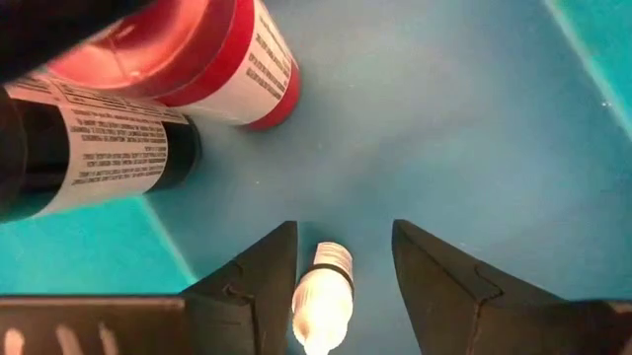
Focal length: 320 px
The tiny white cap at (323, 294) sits 3 centimetres from the gripper's fingertips.
